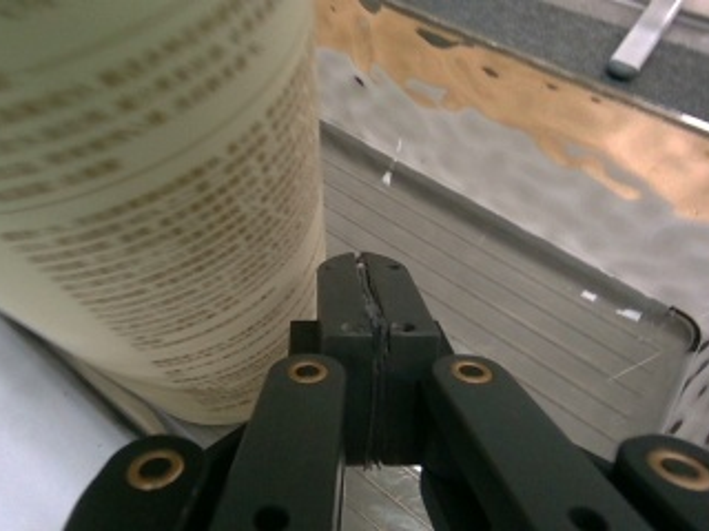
Q: Compute the depth of pixel (453, 173) in camera coordinates. Give it in cm. Don't use digits.
A: Twenty-one centimetres.
Q: Which object, pixel (634, 383) or pixel (599, 29), has more distance to the camera?
A: Pixel (599, 29).
Q: How far is pixel (561, 149) from me, looking through this camera? Give it in cm. Don't use digits.
A: Seventeen centimetres.
Q: Let me check the distance from pixel (599, 29) to pixel (453, 173). Give it in cm. Don't use digits.
A: One hundred twenty-eight centimetres.
Q: What's the distance from my viewpoint to pixel (1, 465)? Give it in cm. Don't use digits.
A: Sixteen centimetres.
Q: How much distance separates the camera from pixel (543, 271)? Give it in cm. Don't use digits.
A: Twenty centimetres.
Q: Estimate how far from the lens pixel (54, 425) is. Give it in cm. Don't use digits.
A: Seventeen centimetres.
